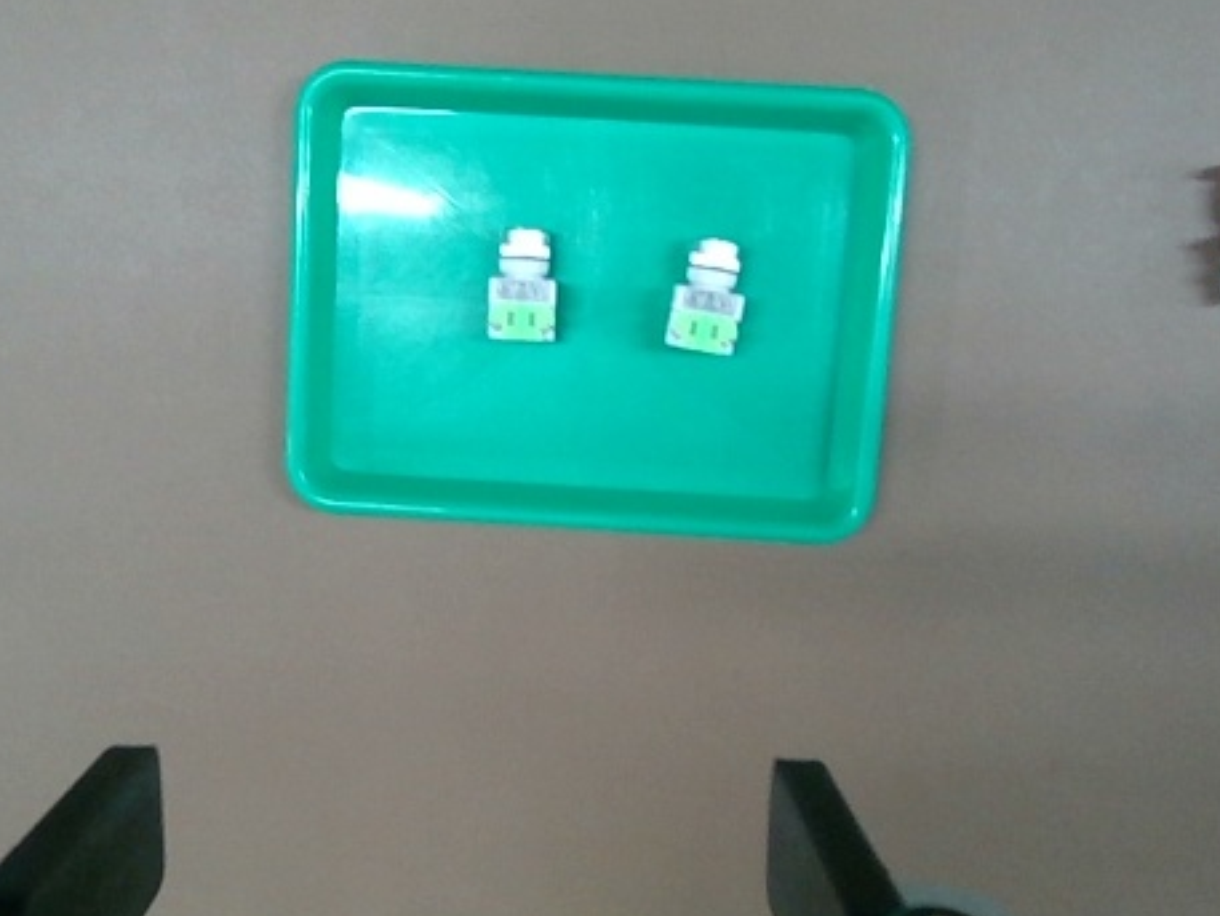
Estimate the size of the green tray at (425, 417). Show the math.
True span ≈ 33.5 cm
Opposite edges: (295, 286), (889, 319)
Apparent span = √((889 - 295)² + (319 - 286)²) = 595 px
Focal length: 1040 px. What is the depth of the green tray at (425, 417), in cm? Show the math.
Depth = focal length · true span / apparent span = 1040 · 33.5 / 595 = 58.6 cm
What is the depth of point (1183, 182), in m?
0.59
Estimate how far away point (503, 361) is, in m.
0.61
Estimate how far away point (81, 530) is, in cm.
62.9
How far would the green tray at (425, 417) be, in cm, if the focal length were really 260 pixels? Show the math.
Depth = focal length · true span / apparent span = 260 · 33.5 / 595 = 14.6 cm
